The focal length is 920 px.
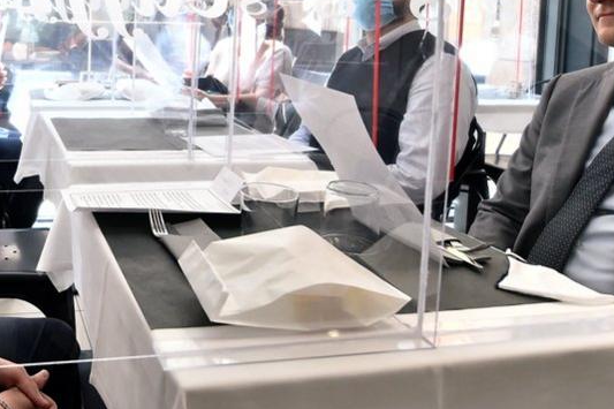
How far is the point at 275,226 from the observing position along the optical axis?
144cm

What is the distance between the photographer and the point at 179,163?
2.00 metres

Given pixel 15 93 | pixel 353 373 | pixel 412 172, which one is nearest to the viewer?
pixel 353 373

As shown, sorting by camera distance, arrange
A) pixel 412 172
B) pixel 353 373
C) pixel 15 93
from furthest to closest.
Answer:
pixel 15 93 → pixel 412 172 → pixel 353 373

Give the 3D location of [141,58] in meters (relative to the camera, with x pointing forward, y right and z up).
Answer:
(2.05, -0.38, 0.33)

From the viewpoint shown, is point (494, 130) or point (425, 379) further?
point (494, 130)

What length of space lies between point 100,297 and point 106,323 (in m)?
0.08

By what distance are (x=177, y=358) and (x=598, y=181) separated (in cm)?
96

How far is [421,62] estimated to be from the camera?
1.28 m

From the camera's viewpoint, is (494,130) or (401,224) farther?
(494,130)

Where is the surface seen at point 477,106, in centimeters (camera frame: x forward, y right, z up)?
(190, 34, 20)

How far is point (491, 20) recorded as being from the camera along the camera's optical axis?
6.19 feet

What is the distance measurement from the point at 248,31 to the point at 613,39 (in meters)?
0.67

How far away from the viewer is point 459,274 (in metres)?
1.42

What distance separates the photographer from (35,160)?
2032mm

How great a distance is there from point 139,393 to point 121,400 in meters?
0.13

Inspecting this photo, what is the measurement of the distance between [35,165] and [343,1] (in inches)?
35.4

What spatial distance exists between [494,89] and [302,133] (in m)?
0.61

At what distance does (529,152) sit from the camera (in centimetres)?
198

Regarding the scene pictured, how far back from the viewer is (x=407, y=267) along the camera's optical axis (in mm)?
1253

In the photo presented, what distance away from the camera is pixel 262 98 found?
1800 mm

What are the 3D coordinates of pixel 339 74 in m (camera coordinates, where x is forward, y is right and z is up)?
(1.46, 0.05, 0.21)
